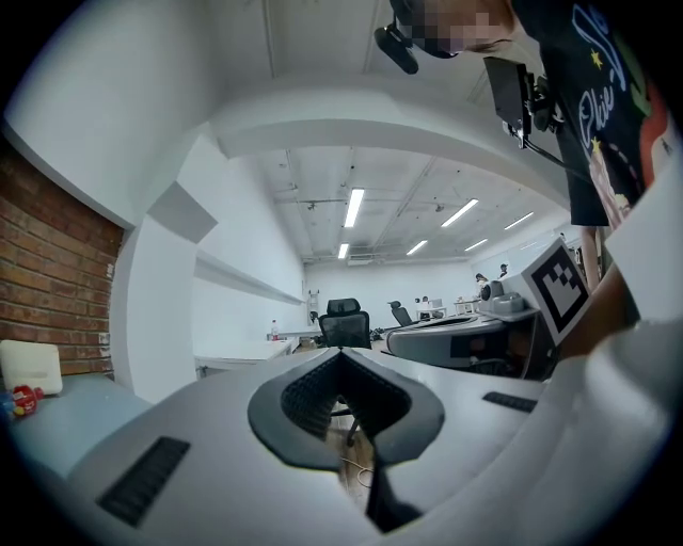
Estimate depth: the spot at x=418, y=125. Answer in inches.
It's roughly 33.2in from the lens.
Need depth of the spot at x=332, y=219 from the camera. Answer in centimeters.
The camera is 393.5cm from the spot at x=332, y=219.
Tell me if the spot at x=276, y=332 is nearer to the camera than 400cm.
Yep.
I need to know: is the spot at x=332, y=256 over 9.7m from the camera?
Nope.
